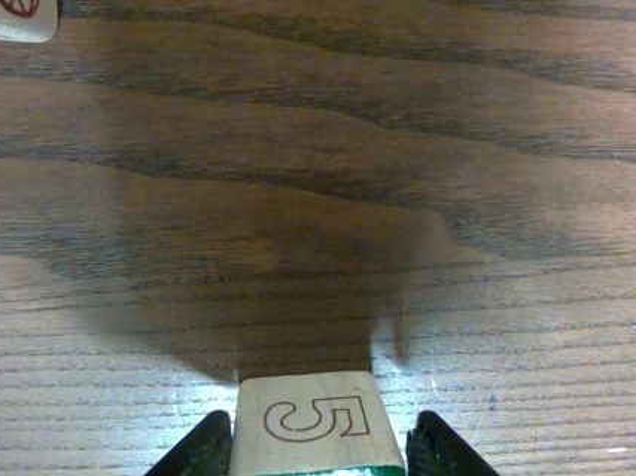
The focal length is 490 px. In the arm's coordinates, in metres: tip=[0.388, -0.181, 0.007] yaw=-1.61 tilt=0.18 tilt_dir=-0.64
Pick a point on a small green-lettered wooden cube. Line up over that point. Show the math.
Small green-lettered wooden cube: pixel (316, 470)
Spot straight below the gripper: (312, 439)
Offset right in the image ≈ 0.000 m
Offset up in the image ≈ 0.005 m, ignoring height (the point only appears below the landing spot because of the viewpoint)
Image right, in the arm's axes = (cos(yaw), sin(yaw)) = (cos(-1.61), sin(-1.61)) = (-0.039, -0.999)
Image up, in the arm's axes = (-sin(yaw), cos(yaw)) = (0.999, -0.039)
Move = offset right * image right + offset up * image up = 0.000 * (-0.039, -0.999) + 0.005 * (0.999, -0.039) = (0.005, 0.000) m
New position = tip + move = (0.388, -0.181) + (0.005, 0.000) = (0.393, -0.181) m
Length of the move = sqrt(0.005^2 + 0.000^2) = 0.005 m
Lined up before moving (within 0.02 m)? 0.005 < 0.02, so yes
